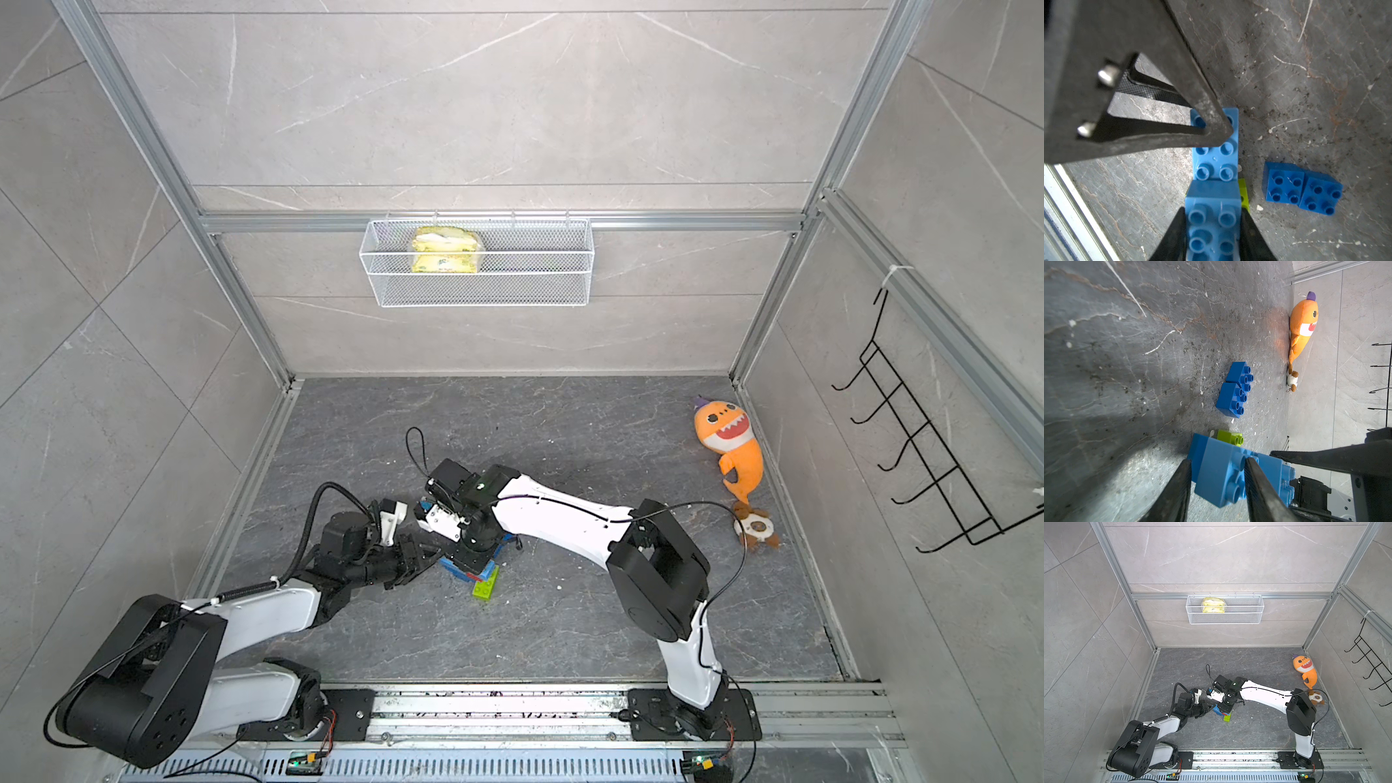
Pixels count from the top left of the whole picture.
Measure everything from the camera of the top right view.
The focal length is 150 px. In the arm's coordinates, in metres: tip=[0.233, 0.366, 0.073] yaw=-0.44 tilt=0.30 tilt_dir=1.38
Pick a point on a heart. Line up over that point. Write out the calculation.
Heart: pixel (1215, 158)
Going straight down, the gripper lands at: (1216, 214)
Gap right in the picture ≈ -0.001 m
Gap up in the picture ≈ 0.034 m
Picture right, in the arm's axes = (cos(yaw), sin(yaw)) = (cos(-0.44), sin(-0.44)) = (0.905, -0.426)
Picture up, in the arm's axes = (-sin(yaw), cos(yaw)) = (0.426, 0.905)
Move = gap right × picture right + gap up × picture up = -0.001 × (0.905, -0.426) + 0.034 × (0.426, 0.905) = (0.014, 0.031) m
New position = tip + move = (0.233, 0.366) + (0.014, 0.031) = (0.247, 0.397) m
Distance to move = √(0.014² + 0.031²) = 0.034 m
Lined up to begin with (within 0.02 m)? 0.034 ≥ 0.02, so no
